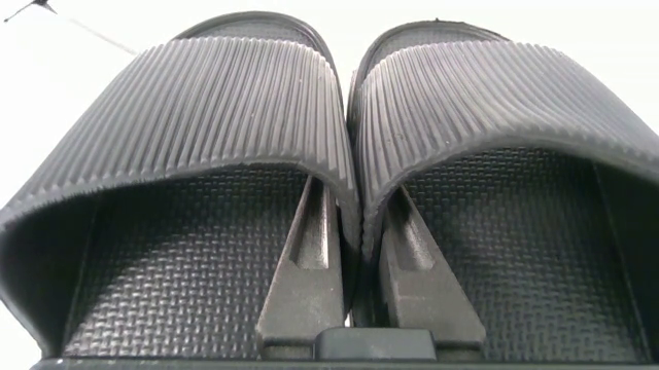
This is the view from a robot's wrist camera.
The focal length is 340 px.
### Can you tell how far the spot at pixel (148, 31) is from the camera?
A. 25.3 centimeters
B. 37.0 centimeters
B. 37.0 centimeters

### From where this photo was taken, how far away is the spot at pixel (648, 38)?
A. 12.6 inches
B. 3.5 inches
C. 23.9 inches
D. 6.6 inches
A. 12.6 inches

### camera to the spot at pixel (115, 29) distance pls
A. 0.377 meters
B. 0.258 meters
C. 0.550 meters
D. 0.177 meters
A. 0.377 meters

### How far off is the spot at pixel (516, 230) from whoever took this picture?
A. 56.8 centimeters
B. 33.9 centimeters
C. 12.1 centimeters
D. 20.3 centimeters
C. 12.1 centimeters

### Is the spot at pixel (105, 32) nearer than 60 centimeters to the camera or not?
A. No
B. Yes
B. Yes

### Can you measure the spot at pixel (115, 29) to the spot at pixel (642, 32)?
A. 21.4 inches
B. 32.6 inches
A. 21.4 inches

